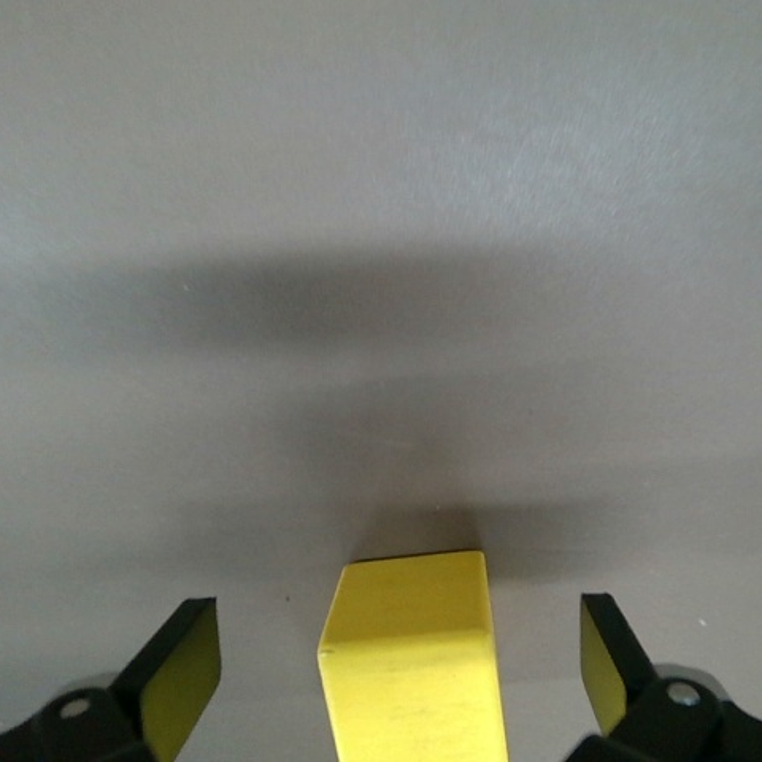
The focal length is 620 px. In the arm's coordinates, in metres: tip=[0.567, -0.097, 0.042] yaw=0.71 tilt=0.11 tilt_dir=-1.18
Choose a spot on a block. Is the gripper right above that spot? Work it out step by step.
Block: at (413, 654)
Going straight down, the gripper lands at: (412, 522)
Gap right in the picture ≈ 0.003 m
Gap up in the picture ≈ -0.020 m
Picture right, in the arm's axes = (cos(yaw), sin(yaw)) = (cos(0.71), sin(0.71)) = (0.758, 0.652)
Picture up, in the arm's axes = (-sin(yaw), cos(yaw)) = (-0.652, 0.758)
Move = gap right · picture right + gap up · picture up = 0.003 · (0.758, 0.652) + (-0.020) · (-0.652, 0.758) = (0.015, -0.013) m
New position = tip + move = (0.567, -0.097) + (0.015, -0.013) = (0.582, -0.110) m
Distance to move = √(0.015² + (-0.013)²) = 0.01985 m
Lined up (within 0.02 m)? 0.01985 < 0.02, so yes
